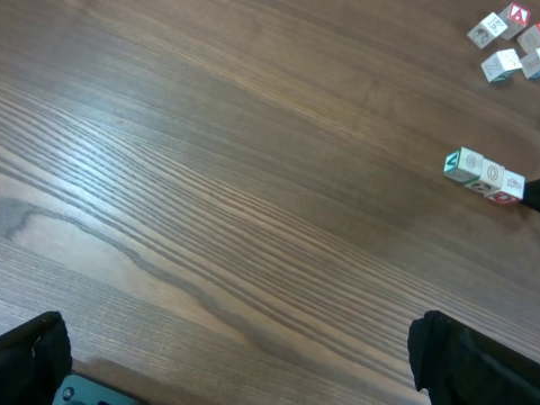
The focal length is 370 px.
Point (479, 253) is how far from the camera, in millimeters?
463 millimeters
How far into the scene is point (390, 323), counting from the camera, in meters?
0.417 meters
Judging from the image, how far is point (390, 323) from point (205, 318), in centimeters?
20.7 centimeters
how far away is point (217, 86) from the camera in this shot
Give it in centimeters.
44.4 centimeters
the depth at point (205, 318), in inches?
14.8 inches
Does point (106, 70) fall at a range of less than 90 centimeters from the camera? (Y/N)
Y
